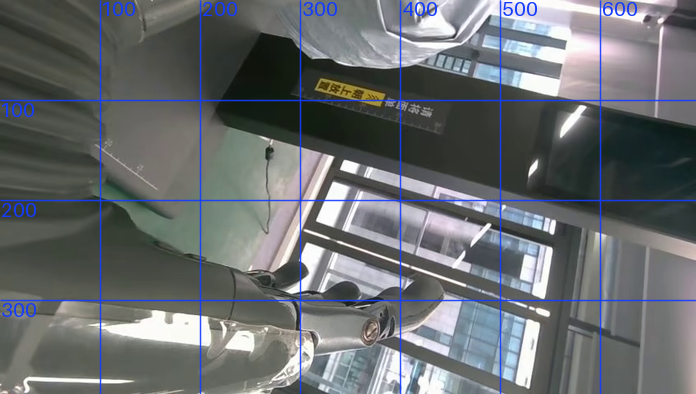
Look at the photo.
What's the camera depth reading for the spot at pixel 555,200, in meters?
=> About 0.332 metres.
